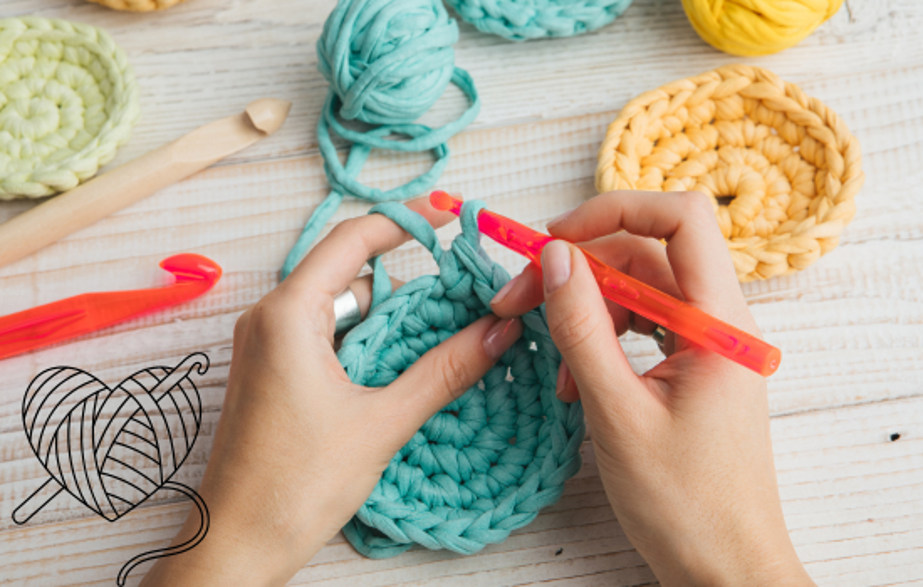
Please work out how wide the yellow crocheted coaster near (744, 163) is.
A) 50 millimetres B) 100 millimetres C) 25 millimetres D) 201 millimetres
B
